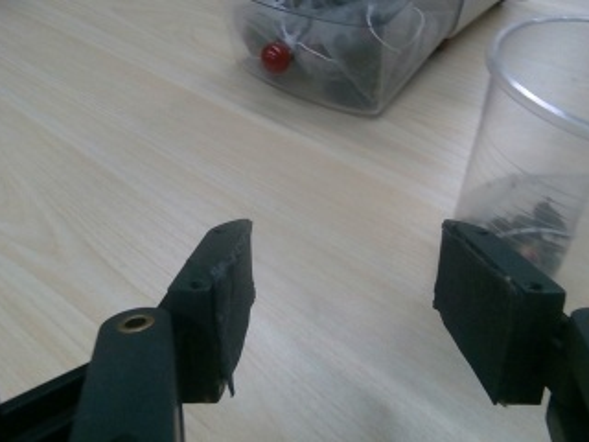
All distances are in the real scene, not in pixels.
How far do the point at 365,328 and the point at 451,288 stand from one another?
0.227 ft

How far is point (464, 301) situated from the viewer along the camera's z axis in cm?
8.6

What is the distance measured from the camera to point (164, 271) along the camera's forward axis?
174 mm

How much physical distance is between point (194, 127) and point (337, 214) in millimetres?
107

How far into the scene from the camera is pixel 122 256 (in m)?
0.18

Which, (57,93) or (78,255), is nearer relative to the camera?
(78,255)

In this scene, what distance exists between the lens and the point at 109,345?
61mm

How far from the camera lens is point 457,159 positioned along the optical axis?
0.22 m

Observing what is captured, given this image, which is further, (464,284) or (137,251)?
(137,251)

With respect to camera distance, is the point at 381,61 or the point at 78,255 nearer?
the point at 78,255

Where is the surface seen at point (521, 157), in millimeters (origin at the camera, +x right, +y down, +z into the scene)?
(63, -18, 108)

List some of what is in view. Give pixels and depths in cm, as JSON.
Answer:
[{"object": "cup", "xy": [582, 139], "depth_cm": 9.1}, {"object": "bin", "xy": [343, 46], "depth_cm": 21.1}]

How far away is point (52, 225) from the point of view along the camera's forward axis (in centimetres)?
19.2

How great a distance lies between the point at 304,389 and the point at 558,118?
11.3 centimetres

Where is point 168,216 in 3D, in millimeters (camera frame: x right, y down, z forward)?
(-61, -2, 195)

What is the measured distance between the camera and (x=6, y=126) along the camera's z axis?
245 millimetres

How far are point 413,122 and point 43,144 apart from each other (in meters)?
0.22

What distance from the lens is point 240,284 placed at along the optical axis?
0.09m
